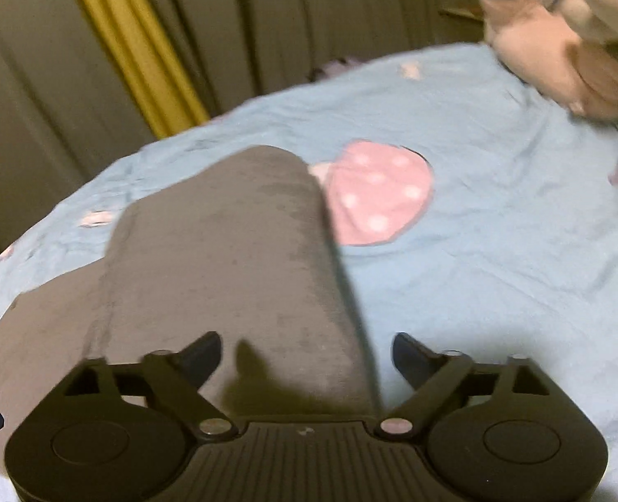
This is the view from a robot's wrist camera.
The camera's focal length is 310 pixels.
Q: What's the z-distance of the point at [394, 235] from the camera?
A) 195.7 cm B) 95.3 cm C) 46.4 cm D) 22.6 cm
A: D
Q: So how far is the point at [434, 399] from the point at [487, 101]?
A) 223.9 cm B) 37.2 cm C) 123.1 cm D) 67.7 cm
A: B
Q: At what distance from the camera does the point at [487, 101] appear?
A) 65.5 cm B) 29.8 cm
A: B
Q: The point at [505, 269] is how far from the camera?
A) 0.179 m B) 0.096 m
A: A
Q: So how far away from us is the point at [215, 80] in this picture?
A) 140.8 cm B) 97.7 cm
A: B
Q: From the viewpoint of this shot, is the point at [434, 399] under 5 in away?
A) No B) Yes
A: B
